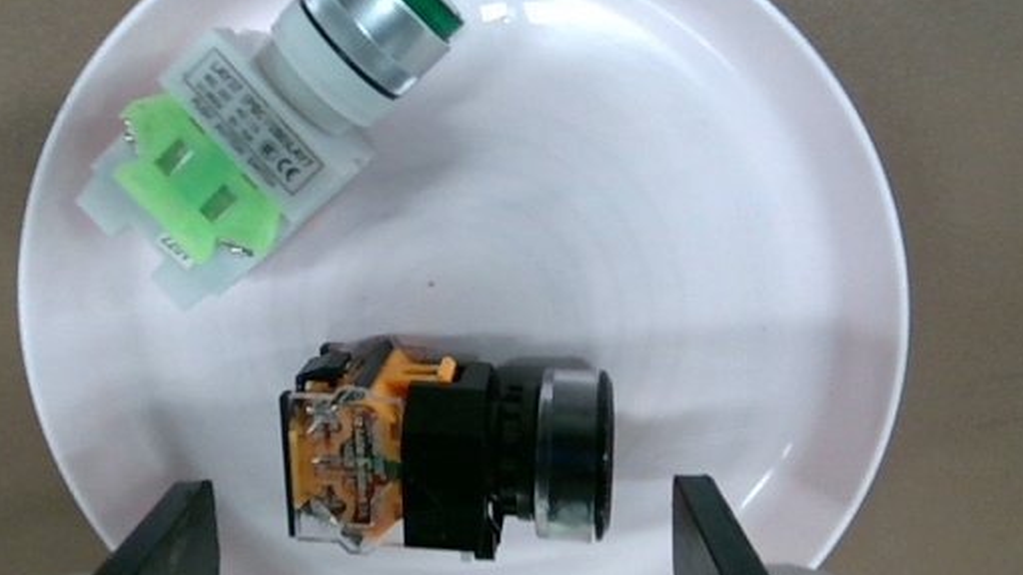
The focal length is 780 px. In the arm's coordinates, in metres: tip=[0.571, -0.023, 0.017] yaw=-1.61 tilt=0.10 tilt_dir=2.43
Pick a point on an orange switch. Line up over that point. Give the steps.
Orange switch: pixel (447, 447)
Going straight down, the gripper lands at: (443, 491)
Gap right in the picture: about 0.001 m
Gap up in the picture: about 0.014 m
Picture right, in the arm's axes = (cos(yaw), sin(yaw)) = (cos(-1.61), sin(-1.61)) = (-0.039, -0.999)
Picture up, in the arm's axes = (-sin(yaw), cos(yaw)) = (0.999, -0.039)
Move = gap right * picture right + gap up * picture up = 0.001 * (-0.039, -0.999) + 0.014 * (0.999, -0.039) = (0.014, -0.002) m
Target = tip + move = (0.571, -0.023) + (0.014, -0.002) = (0.585, -0.025) m
Distance to move = sqrt(0.014^2 + (-0.002)^2) = 0.014 m
Lined up before moving (within 0.02 m)? 0.014 < 0.02, so yes
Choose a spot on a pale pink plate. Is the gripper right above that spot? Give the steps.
Pale pink plate: pixel (651, 227)
Going straight down, the gripper lands at: (443, 491)
Gap right in the picture: about 0.045 m
Gap up in the picture: about 0.053 m
Picture right, in the arm's axes = (cos(yaw), sin(yaw)) = (cos(-1.61), sin(-1.61)) = (-0.039, -0.999)
Picture up, in the arm's axes = (-sin(yaw), cos(yaw)) = (0.999, -0.039)
Move = gap right * picture right + gap up * picture up = 0.045 * (-0.039, -0.999) + 0.053 * (0.999, -0.039) = (0.051, -0.047) m
Target = tip + move = (0.571, -0.023) + (0.051, -0.047) = (0.622, -0.070) m
Distance to move = sqrt(0.051^2 + (-0.047)^2) = 0.069 m
Lined up (within 0.02 m)? 0.069 >= 0.02, so no
